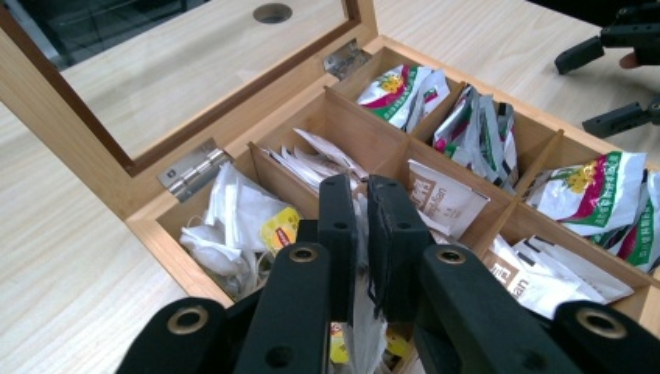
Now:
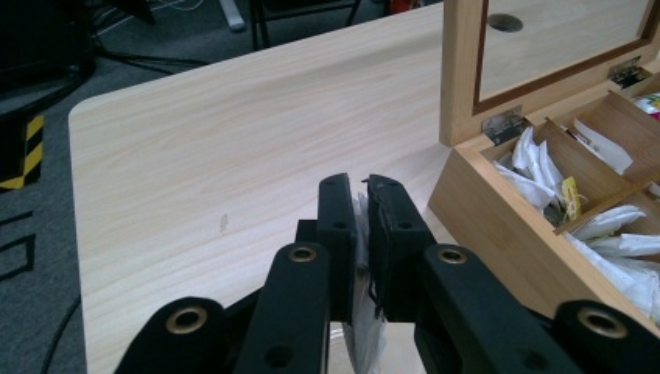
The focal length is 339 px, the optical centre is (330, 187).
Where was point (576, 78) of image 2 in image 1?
[280, 84]
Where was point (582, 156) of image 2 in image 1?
[290, 181]
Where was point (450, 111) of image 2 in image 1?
[89, 184]
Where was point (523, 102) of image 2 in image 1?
[213, 133]
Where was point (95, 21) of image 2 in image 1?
out of view
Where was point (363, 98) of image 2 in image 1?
hidden
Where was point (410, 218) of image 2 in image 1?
on the gripper
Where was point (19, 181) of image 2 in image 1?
out of view
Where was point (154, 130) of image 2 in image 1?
out of view
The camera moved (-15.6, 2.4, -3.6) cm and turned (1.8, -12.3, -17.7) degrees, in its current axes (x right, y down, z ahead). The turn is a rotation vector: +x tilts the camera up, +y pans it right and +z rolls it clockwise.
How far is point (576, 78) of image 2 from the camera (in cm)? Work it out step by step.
Match in image 1: (280, 84)
Lens distortion: small
Without the rotation = (280, 84) rotated by (-1.8, 12.3, 17.7) degrees = (384, 96)
Disparity in x = 384 − 576 = -192 px
Pixels from centre = 384 − 330 = 54 px
Depth = (focal length × move right − pixels from centre × move ahead) / disparity = (339 × (-15.6) − 54 × (-3.6)) / (-192) = (-5288.4 − (-194.4)) / (-192) = -5094 / (-192) = 26.5 cm
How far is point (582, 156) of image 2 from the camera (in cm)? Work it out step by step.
Match in image 1: (290, 181)
Lens distortion: small
Without the rotation = (290, 181) rotated by (-1.8, 12.3, 17.7) degrees = (364, 191)
Disparity in x = 364 − 582 = -218 px
Pixels from centre = 364 − 330 = 34 px
Depth = (focal length × move right − pixels from centre × move ahead) / disparity = (339 × (-15.6) − 34 × (-3.6)) / (-218) = (-5288.4 − (-122.4)) / (-218) = -5166 / (-218) = 23.7 cm
